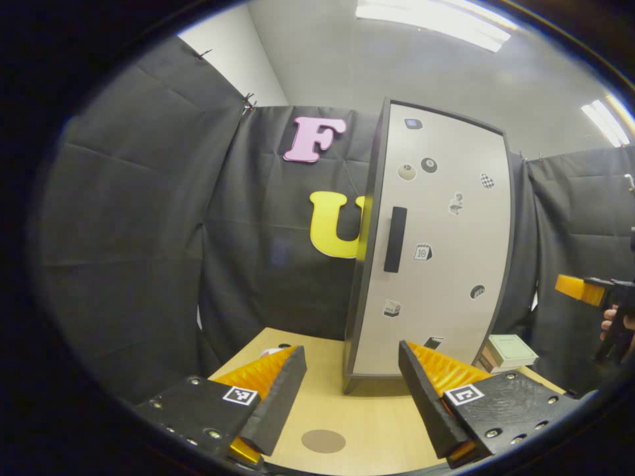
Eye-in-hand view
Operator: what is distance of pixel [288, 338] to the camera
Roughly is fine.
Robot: 86 cm.
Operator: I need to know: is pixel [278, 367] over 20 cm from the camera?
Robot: No.
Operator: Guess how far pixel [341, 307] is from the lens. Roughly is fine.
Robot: 90 cm.
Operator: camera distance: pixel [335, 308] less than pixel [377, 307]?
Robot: No.
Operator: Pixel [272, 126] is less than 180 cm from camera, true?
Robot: Yes.
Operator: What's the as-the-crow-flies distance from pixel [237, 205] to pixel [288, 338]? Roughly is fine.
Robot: 73 cm.
